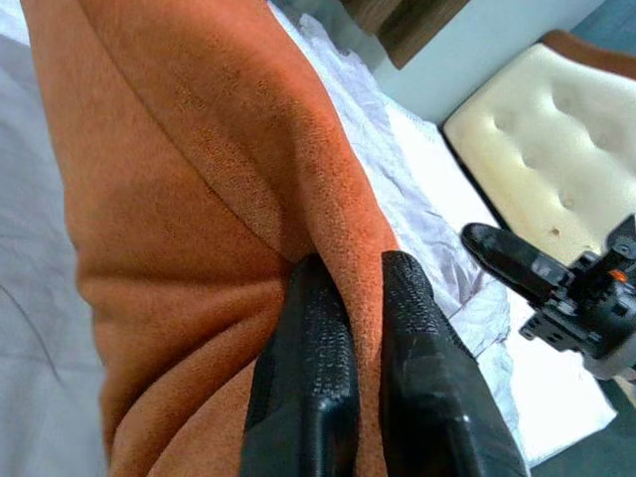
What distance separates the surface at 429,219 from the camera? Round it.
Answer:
71 cm
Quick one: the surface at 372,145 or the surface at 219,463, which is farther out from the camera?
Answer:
The surface at 372,145
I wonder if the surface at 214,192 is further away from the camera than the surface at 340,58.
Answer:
No
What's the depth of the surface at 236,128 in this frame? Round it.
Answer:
9 cm
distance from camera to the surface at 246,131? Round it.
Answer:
9 cm
